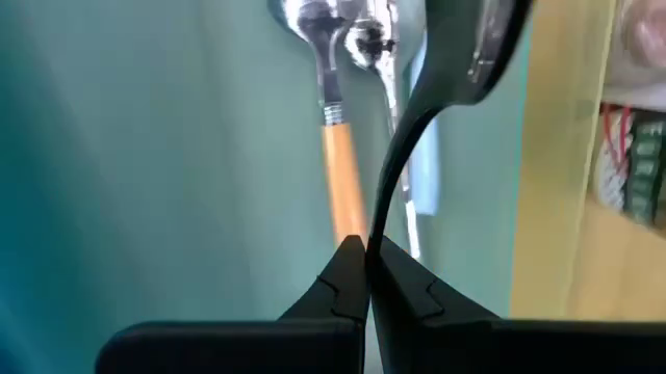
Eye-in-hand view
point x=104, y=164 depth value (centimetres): 16.1
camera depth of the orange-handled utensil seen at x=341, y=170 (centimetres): 16.0
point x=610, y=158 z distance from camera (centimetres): 13.4
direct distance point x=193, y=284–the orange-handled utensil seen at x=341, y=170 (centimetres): 11.2
